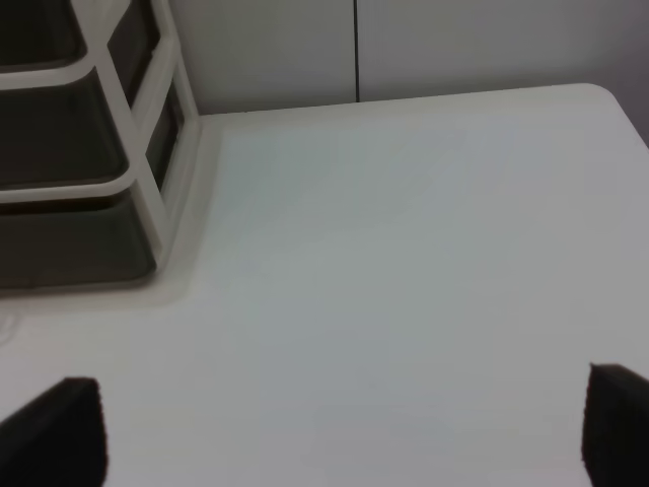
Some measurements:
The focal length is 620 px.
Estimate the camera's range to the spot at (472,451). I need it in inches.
The distance between the lens and the spot at (472,451) is 15.5 in.
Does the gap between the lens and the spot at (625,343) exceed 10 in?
Yep
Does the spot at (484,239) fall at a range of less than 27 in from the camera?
Yep
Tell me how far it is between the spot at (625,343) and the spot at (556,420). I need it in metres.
As the crow flies, the spot at (625,343) to the spot at (556,420) is 0.087 m.
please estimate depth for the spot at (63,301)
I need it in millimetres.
The camera is separated from the spot at (63,301) by 500 mm.
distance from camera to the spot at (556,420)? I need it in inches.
The depth of the spot at (556,420) is 15.9 in.
